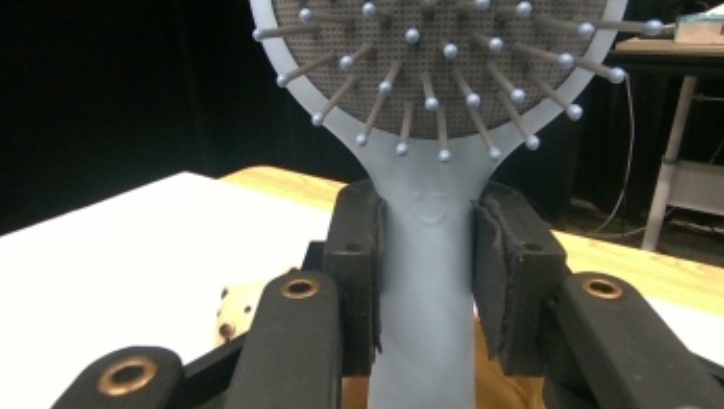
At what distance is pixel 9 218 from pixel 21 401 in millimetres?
917

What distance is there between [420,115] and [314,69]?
0.02 meters

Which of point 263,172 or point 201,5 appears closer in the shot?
point 263,172

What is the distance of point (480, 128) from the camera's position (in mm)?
82

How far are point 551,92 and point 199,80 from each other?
128.0 centimetres

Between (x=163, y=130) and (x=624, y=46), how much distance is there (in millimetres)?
1099

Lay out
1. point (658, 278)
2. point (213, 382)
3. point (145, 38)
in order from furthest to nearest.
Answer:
1. point (145, 38)
2. point (658, 278)
3. point (213, 382)

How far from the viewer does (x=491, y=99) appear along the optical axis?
0.08 metres

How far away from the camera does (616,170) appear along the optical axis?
142.2cm

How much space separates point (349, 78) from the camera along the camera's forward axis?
0.281 ft

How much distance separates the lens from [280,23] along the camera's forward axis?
8.7 cm

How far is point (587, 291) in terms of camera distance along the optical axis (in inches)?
2.59

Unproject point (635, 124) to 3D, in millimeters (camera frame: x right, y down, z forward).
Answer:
(842, -248, 1343)

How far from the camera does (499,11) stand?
0.255ft

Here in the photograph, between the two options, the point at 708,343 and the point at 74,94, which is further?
the point at 74,94

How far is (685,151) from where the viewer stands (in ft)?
4.21

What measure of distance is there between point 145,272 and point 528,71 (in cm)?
30.4

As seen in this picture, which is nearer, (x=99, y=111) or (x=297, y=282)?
(x=297, y=282)

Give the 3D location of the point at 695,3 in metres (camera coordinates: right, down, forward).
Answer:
(0.879, -0.530, 1.137)

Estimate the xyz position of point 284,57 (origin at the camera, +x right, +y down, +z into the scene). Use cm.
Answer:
(-1.4, -2.8, 8.7)

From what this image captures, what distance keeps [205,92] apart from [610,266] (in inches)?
45.88

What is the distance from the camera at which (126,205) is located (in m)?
0.42

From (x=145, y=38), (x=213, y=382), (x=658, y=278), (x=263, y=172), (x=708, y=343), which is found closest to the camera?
(x=213, y=382)
